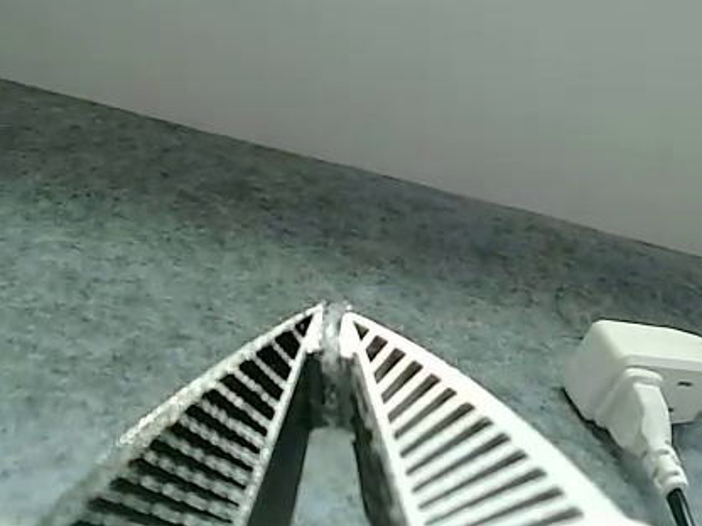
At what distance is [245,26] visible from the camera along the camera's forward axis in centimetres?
33.4

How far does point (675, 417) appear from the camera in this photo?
256 millimetres

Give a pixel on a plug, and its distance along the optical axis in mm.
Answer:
(653, 415), 224 mm

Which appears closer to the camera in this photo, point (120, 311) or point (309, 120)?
point (120, 311)

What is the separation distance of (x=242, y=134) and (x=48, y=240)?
0.441 ft

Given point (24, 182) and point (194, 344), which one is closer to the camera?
point (194, 344)

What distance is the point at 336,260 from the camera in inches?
11.32

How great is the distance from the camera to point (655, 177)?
0.387 m

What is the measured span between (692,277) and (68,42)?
315 millimetres

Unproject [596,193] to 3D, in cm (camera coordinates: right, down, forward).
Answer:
(12.7, -3.6, 38.8)

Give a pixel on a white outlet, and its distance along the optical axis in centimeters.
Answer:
(643, 366), 23.5 centimeters

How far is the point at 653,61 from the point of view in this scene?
355mm

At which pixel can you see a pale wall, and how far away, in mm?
(512, 16), 339 mm

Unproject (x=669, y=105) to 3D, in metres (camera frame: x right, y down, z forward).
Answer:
(0.156, -0.077, 0.367)

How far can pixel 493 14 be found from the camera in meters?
0.338

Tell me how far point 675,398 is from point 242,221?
16.5cm

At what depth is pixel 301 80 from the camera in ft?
1.142

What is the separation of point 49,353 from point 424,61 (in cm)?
21.7

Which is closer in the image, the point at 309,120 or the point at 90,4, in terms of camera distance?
the point at 90,4

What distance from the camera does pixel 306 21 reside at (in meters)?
0.334
